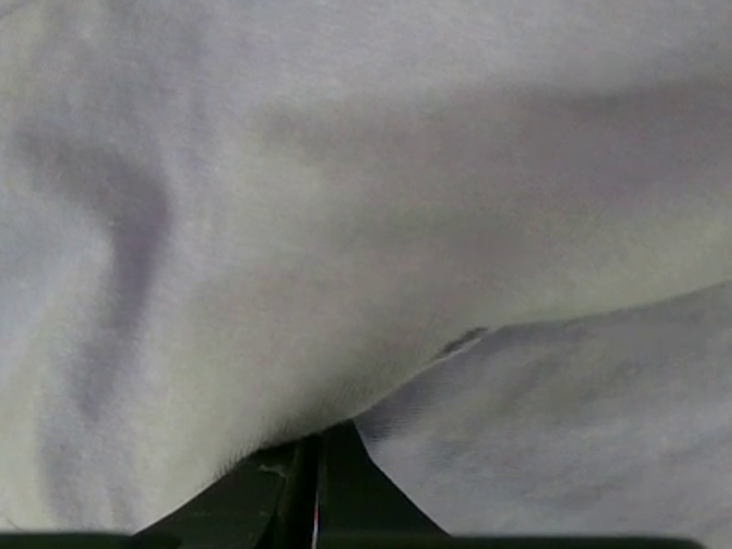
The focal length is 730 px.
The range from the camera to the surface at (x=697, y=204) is 12.6cm.
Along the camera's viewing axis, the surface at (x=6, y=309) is 15.0cm out.
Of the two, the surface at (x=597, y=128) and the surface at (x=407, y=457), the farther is the surface at (x=407, y=457).
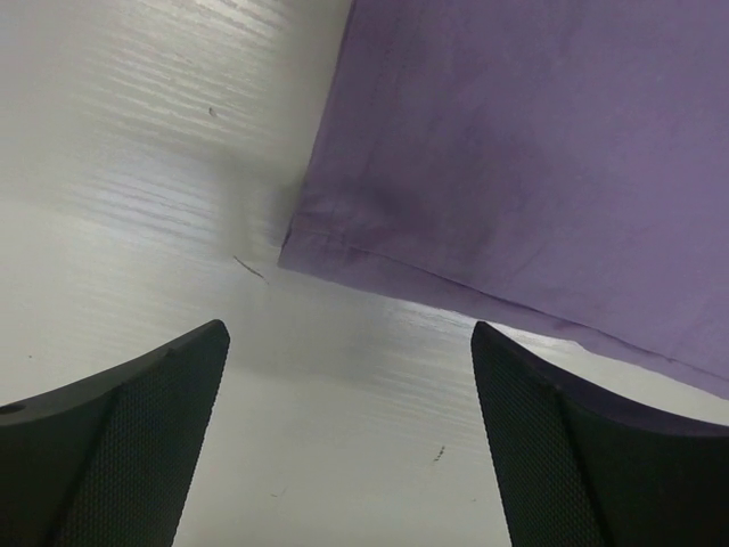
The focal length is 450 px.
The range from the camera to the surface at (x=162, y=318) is 18.2cm.
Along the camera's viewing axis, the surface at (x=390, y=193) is 16.2cm out.
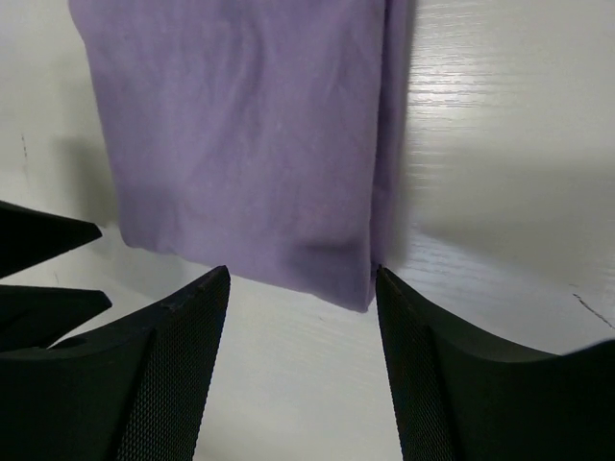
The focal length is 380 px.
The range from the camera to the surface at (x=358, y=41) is 14.3cm.
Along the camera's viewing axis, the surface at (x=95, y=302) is 22.2cm out.
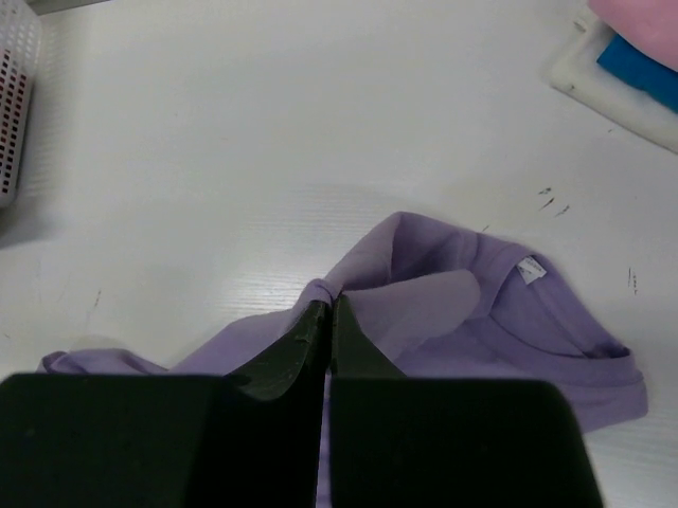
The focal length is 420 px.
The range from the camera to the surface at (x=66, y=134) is 54.0cm.
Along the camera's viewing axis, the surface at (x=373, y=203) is 40.5cm out.
